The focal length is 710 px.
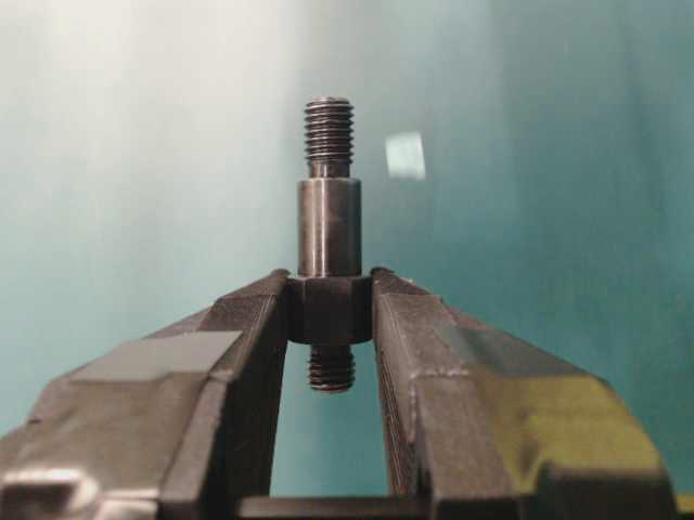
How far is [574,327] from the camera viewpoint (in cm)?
21.0

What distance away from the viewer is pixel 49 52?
0.255 meters

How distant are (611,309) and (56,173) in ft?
0.614

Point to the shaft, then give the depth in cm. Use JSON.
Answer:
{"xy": [329, 228], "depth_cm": 15.3}

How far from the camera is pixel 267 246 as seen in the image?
0.744 ft

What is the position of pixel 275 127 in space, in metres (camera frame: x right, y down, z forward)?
(-0.022, -0.048, 0.238)

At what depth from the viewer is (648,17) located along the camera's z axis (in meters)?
0.229

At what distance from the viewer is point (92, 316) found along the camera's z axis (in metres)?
0.228

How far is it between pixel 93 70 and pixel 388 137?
0.110m

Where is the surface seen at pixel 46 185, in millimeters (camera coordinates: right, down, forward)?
(-102, -29, 242)

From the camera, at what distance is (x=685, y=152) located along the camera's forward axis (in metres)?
0.219

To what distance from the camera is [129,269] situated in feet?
0.761

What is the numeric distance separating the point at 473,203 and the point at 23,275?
5.89 inches

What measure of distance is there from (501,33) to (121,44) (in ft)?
0.437

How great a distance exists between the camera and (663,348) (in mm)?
207
